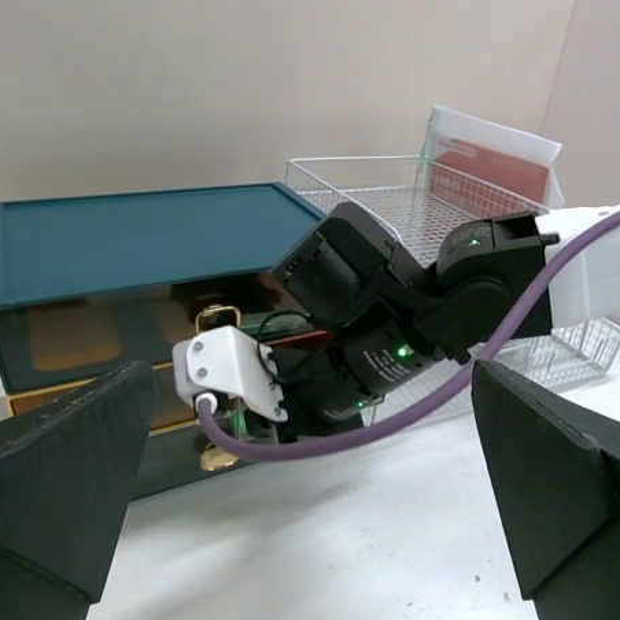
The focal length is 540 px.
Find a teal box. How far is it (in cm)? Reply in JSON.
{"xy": [99, 281], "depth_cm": 41.0}
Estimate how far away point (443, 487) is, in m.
0.567
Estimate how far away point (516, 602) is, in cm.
45.9
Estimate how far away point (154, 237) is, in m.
0.497
